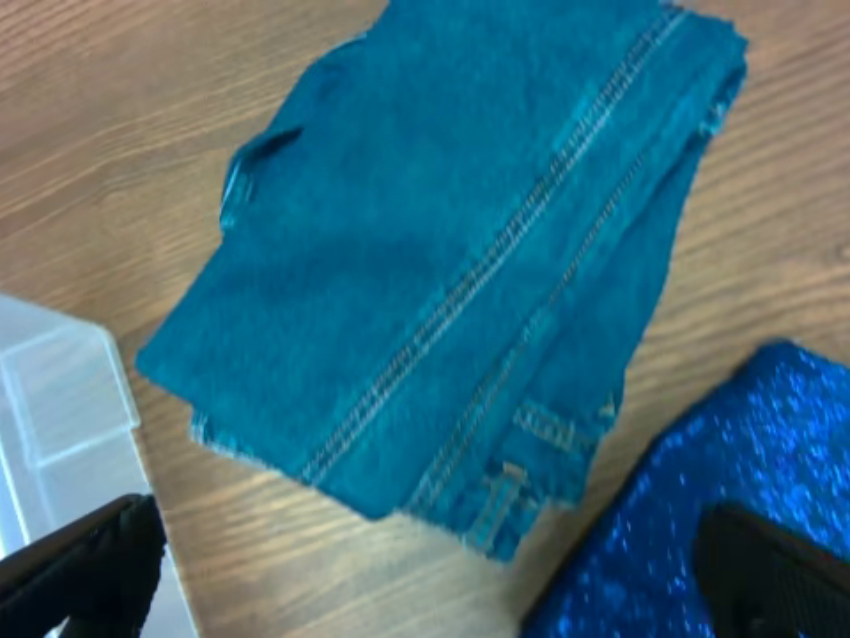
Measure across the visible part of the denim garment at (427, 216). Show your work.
Real size: about 22.9 cm
Endpoints: (253, 140), (649, 315)
Apparent size = sqrt((649 - 253)^2 + (315 - 140)^2) = 433 px
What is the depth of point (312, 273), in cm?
28.6
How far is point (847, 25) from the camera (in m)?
0.339
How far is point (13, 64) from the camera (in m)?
0.387
